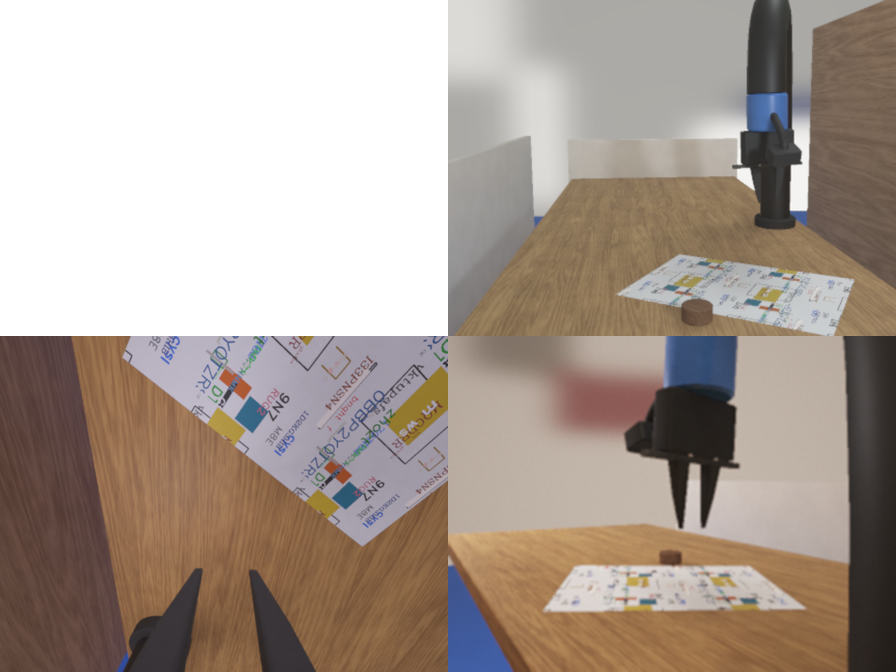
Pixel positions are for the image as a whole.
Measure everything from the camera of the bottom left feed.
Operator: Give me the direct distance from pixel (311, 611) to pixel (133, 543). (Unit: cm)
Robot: Just about 24.9 cm.
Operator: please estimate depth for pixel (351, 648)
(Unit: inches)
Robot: About 10.2 in.
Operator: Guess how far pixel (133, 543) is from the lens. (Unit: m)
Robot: Roughly 0.215 m.
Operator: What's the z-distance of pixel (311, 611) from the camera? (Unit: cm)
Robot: The depth is 23.7 cm.
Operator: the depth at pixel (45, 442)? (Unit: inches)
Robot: 15.8 in.
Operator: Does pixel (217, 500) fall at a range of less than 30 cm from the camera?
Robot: yep
